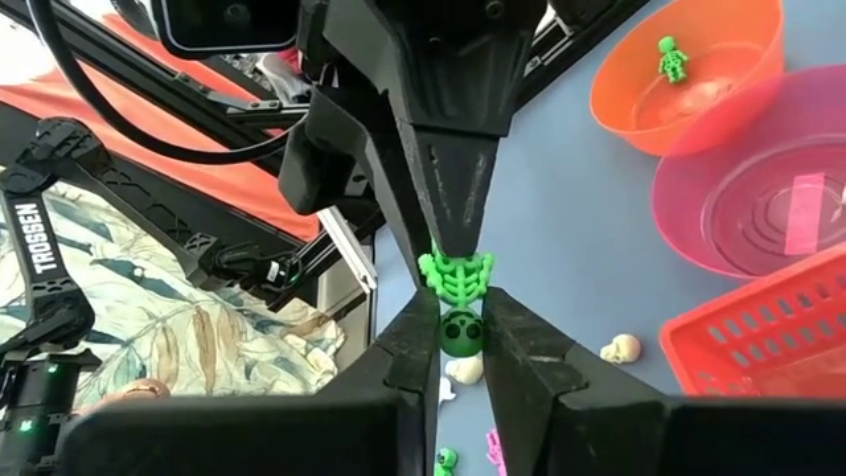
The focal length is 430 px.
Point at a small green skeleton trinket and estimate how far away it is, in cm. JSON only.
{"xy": [674, 58], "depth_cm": 32.0}
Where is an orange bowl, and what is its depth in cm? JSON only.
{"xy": [727, 33], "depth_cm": 30.4}
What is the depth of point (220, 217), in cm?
210.6
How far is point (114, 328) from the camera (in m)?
1.691
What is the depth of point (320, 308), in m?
2.341
